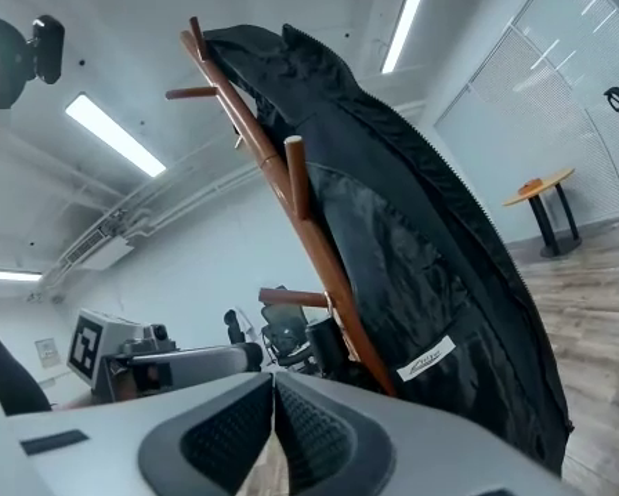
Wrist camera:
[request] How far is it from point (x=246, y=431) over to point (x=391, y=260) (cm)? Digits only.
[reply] 17.3
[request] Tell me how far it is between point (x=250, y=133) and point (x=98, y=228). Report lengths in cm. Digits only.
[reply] 344.8
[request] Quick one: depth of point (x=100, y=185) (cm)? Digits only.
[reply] 200.3
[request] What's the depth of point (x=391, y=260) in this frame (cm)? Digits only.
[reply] 18.9
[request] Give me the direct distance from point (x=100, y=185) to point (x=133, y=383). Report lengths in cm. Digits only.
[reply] 340.2
